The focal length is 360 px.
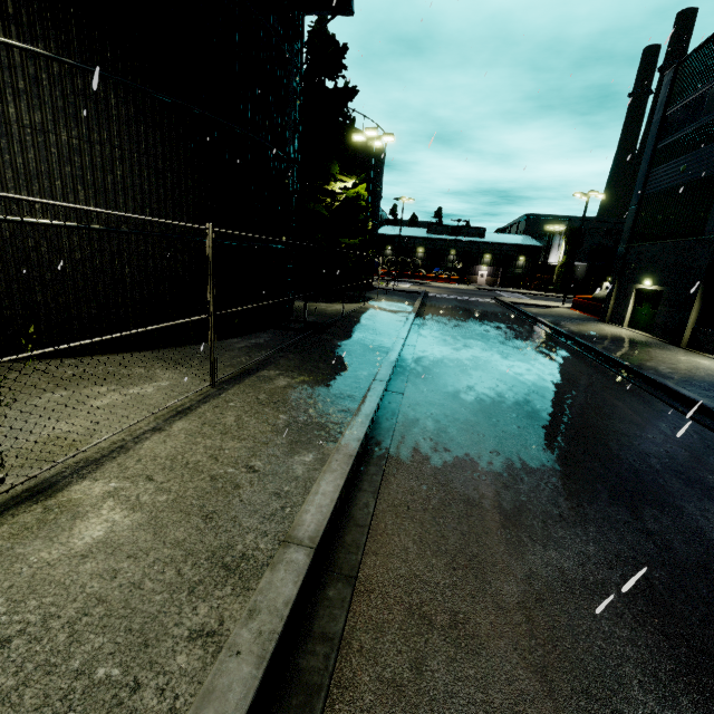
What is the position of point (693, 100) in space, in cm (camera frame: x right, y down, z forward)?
(1806, -1375, 1917)

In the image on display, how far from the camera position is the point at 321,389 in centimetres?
818

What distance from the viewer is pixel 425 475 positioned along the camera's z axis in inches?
201

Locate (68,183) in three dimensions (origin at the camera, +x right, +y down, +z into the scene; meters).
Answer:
(-6.09, -3.67, 7.54)

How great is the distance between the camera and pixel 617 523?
4.46 metres

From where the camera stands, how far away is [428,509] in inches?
174

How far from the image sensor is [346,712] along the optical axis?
237 cm

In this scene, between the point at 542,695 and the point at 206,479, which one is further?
the point at 206,479

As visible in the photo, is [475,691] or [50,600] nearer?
[475,691]

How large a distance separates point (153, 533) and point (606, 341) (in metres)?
21.0

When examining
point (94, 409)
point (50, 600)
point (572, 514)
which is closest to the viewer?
point (50, 600)

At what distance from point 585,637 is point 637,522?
87.7 inches

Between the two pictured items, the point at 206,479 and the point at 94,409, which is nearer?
the point at 206,479

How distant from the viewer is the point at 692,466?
6043 mm

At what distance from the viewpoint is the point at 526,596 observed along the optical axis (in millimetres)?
3342

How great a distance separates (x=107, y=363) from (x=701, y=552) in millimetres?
10679

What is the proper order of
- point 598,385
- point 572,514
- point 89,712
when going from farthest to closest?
point 598,385 > point 572,514 > point 89,712

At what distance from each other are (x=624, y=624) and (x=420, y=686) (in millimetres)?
2003

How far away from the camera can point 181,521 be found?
3961mm

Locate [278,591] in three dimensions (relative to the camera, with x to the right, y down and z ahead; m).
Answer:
(-0.63, 1.88, 2.85)

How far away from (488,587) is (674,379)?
43.2 ft

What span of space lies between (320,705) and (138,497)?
2.99m

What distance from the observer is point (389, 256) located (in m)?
68.8
